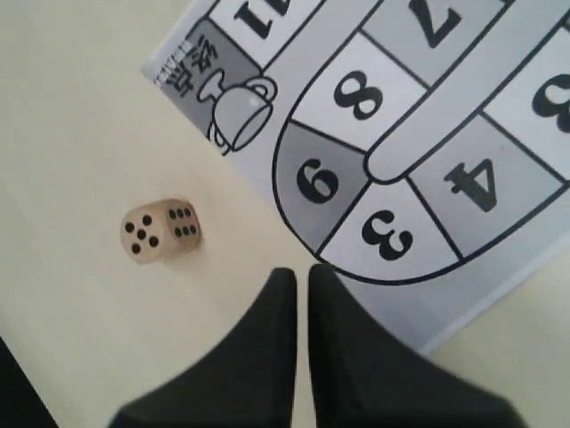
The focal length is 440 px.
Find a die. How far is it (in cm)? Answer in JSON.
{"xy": [161, 229], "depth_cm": 21.7}
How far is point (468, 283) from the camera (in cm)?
19.2
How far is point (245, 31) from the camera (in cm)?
23.1
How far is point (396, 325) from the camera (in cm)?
20.3
